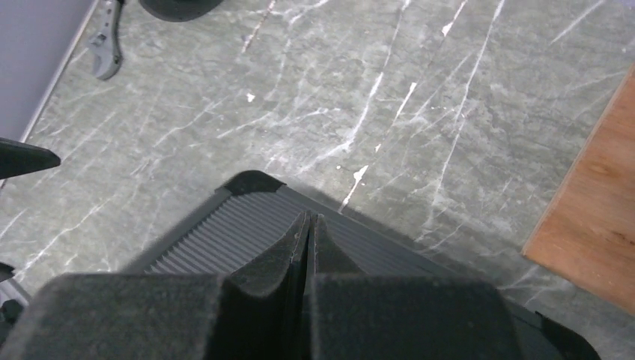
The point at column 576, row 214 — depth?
roughly 31.3 centimeters

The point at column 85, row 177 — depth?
roughly 48.9 centimeters

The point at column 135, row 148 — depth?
roughly 46.9 centimeters

